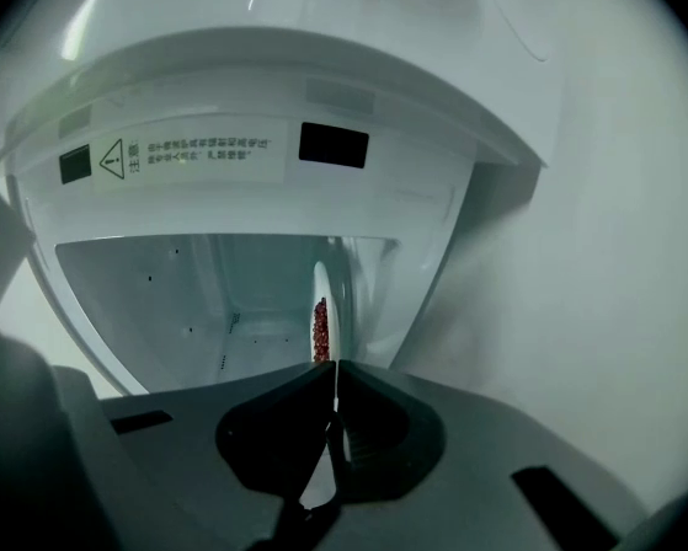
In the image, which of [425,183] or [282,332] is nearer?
[425,183]

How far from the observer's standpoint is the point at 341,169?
0.188 ft

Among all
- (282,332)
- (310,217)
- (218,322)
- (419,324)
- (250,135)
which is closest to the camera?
(250,135)

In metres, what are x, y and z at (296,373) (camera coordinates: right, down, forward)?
(-0.023, 0.048, 0.084)

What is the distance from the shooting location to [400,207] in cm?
7.1

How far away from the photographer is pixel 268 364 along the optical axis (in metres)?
0.32

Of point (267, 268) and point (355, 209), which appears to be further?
point (267, 268)

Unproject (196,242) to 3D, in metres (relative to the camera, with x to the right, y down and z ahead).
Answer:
(-0.215, -0.047, 0.226)

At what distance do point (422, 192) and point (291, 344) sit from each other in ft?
1.22

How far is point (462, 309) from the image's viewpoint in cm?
10.0

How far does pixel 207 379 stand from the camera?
226 mm

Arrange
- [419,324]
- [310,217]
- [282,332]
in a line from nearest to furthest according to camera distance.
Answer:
1. [310,217]
2. [419,324]
3. [282,332]

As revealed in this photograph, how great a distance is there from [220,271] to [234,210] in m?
0.31

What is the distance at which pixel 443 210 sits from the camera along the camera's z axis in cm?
7.6

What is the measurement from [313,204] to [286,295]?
1.124ft

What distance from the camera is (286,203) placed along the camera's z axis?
0.06 m

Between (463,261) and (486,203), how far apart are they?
0.04m

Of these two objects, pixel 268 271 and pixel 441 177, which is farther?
pixel 268 271

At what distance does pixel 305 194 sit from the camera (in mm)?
60

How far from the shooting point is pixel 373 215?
0.231 ft

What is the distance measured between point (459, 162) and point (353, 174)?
0.05 meters

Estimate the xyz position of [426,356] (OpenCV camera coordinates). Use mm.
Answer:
(63, 62, 130)

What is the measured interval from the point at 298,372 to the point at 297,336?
1.031ft
